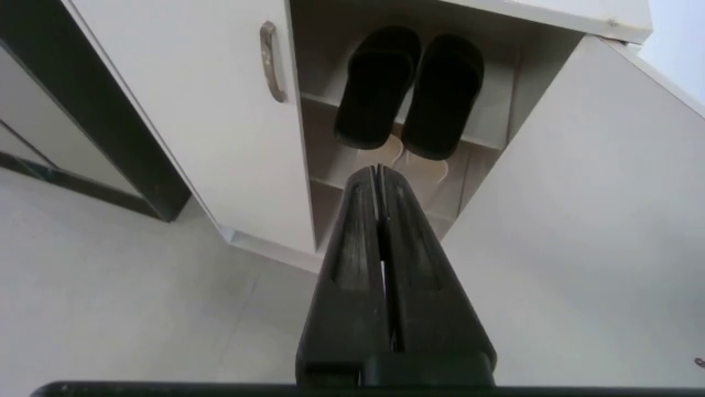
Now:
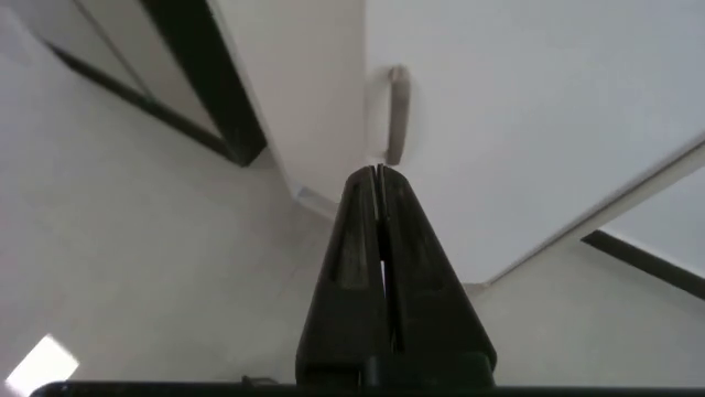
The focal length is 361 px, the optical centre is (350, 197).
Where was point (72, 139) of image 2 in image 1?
out of view
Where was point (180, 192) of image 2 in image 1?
[103, 260]
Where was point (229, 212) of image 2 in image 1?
[162, 269]
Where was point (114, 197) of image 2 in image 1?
[24, 282]
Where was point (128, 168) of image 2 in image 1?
[37, 246]
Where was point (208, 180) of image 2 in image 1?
[133, 241]
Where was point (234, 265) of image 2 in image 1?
[176, 322]
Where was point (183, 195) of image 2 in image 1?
[108, 263]
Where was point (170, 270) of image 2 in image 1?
[106, 344]
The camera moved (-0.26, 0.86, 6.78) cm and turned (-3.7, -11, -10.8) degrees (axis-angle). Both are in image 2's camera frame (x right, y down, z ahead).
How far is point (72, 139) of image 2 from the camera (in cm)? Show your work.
In image 1: out of view, so can't triangulate
Estimated depth ≈ 112.9 cm
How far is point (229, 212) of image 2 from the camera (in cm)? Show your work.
In image 1: (162, 269)
Lens distortion: small
Corrected for the turn = (162, 269) rotated by (3.7, 11, 10.8) degrees = (237, 213)
Disparity in x = 237 − 229 = 8 px, too small to triangulate
Estimated depth ≈ 98.7 cm
